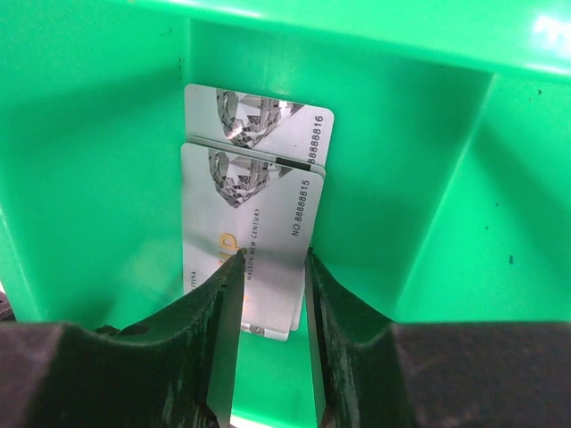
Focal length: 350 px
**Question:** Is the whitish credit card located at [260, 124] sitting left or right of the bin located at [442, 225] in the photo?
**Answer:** Left.

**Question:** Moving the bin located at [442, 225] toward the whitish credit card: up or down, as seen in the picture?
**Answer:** Up.

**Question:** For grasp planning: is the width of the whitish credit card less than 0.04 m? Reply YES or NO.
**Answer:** YES.

